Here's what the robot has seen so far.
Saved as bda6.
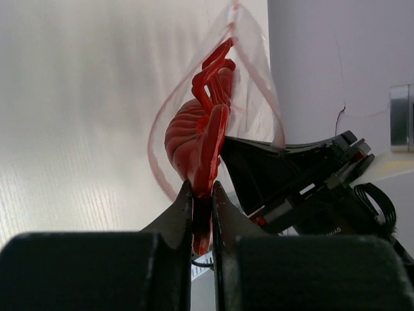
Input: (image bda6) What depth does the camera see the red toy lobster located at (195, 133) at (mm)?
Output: 156
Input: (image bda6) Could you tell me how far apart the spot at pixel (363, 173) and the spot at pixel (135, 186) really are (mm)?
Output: 364
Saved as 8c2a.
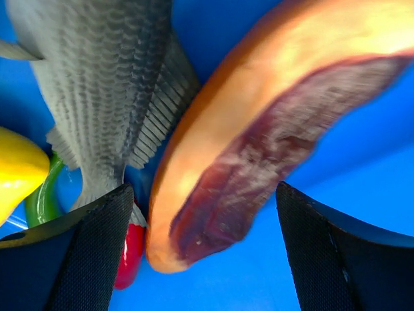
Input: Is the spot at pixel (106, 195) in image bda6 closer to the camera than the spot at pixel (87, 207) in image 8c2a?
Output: no
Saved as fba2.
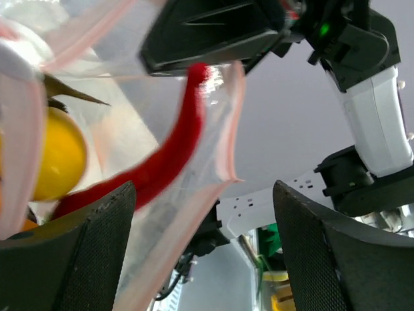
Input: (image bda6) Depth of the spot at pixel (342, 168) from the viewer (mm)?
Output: 170
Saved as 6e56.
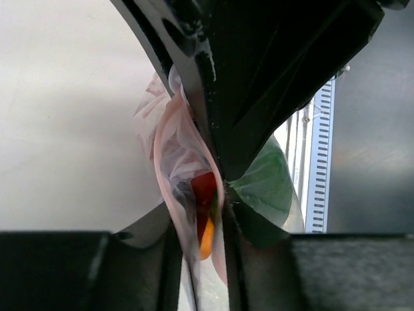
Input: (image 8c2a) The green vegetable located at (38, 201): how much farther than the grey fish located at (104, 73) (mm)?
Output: 80
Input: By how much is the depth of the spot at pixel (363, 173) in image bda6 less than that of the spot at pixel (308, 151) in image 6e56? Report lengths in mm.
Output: 287
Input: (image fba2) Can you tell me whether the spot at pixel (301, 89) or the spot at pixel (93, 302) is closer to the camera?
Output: spot at pixel (93, 302)
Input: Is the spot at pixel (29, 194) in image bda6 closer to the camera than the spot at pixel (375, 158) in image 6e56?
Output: yes
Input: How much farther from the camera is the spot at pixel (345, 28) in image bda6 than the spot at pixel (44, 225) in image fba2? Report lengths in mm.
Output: 513
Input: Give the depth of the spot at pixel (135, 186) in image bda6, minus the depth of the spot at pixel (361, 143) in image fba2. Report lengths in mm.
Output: 94
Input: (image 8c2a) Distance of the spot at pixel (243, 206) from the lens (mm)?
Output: 185
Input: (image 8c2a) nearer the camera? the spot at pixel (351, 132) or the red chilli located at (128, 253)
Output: spot at pixel (351, 132)
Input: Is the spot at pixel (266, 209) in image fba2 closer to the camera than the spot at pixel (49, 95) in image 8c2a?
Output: no
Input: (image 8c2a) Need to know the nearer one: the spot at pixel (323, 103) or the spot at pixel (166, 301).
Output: spot at pixel (323, 103)
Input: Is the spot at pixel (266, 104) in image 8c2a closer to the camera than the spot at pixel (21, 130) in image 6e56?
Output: yes
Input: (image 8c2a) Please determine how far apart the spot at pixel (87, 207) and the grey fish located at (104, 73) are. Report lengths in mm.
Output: 55
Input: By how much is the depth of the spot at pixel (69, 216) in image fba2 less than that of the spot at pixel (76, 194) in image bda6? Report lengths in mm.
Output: 288
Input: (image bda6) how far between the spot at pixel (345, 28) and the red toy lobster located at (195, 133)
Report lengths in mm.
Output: 623
